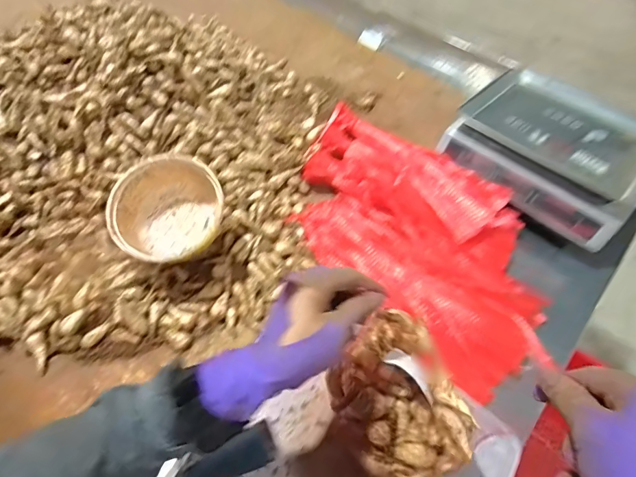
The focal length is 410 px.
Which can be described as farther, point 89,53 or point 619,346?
point 619,346

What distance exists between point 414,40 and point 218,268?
97.0 centimetres

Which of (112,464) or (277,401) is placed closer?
(112,464)

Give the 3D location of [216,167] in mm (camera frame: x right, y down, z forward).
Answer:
(-193, -134, 756)

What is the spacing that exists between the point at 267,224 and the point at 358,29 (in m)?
0.80

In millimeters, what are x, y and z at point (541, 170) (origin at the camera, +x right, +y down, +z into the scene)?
(404, -123, 758)

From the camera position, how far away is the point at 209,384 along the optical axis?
283mm

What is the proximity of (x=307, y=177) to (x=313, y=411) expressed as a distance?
0.45 metres

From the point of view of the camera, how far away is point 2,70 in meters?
0.73

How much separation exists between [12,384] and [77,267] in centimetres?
17.7

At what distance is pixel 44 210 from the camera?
70.0 cm

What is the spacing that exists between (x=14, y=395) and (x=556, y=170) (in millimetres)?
930

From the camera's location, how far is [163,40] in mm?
767

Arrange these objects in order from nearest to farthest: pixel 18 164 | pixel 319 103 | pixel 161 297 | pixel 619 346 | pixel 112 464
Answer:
pixel 112 464, pixel 161 297, pixel 18 164, pixel 319 103, pixel 619 346

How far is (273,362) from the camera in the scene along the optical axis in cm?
28.9

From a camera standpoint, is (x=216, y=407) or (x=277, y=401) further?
(x=277, y=401)

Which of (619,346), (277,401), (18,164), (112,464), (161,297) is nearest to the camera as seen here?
(112,464)

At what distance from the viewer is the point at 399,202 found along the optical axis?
2.469 feet

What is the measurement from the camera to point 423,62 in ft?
3.76

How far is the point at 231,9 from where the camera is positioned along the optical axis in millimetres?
1222

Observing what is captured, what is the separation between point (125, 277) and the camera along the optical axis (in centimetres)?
61.0

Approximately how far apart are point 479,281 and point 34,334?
694mm

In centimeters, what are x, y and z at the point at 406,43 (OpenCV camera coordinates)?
(25.8, -57.1, 120.2)
